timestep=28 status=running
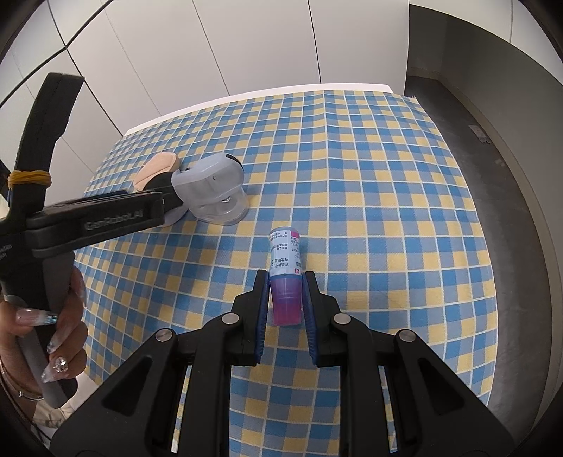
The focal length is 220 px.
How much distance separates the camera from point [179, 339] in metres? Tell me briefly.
Roughly 0.065 m from the viewpoint.
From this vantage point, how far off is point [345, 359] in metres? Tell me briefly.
I'd say 0.058 m.
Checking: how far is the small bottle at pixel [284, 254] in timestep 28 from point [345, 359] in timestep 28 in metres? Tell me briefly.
Close to 0.073 m.
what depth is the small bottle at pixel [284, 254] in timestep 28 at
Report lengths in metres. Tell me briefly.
Approximately 0.123 m.
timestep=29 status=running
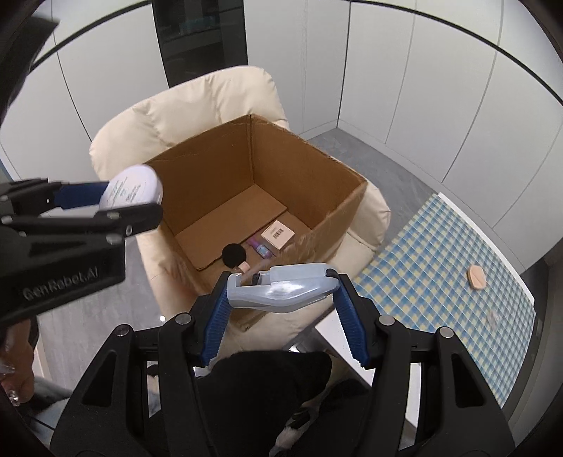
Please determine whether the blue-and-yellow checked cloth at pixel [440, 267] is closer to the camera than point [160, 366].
no
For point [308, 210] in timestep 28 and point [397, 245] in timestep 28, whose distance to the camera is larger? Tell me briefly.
Point [308, 210] in timestep 28 is more distant.
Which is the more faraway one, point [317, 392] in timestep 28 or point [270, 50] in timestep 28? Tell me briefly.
The more distant is point [270, 50] in timestep 28.
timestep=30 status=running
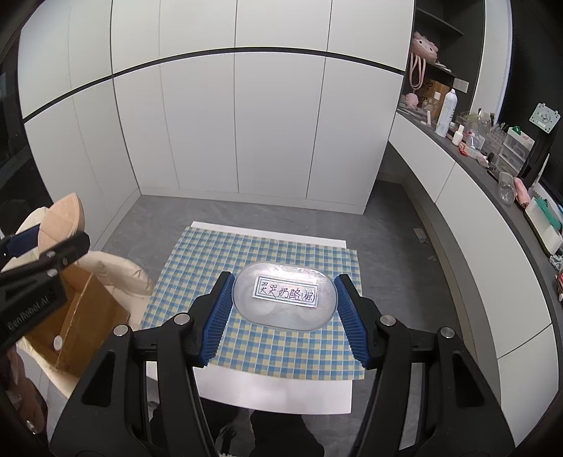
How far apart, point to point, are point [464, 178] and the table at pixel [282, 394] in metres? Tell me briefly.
Roughly 0.798 m in a straight line.
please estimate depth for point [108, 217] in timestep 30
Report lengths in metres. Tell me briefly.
About 1.197 m.
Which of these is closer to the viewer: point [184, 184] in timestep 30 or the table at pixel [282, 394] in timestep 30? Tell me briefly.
The table at pixel [282, 394] in timestep 30 is the nearer one.
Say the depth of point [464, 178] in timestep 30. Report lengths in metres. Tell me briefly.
About 0.505 m.
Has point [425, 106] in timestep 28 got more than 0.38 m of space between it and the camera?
yes
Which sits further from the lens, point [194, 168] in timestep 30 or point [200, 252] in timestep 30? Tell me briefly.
I'd go with point [194, 168] in timestep 30.
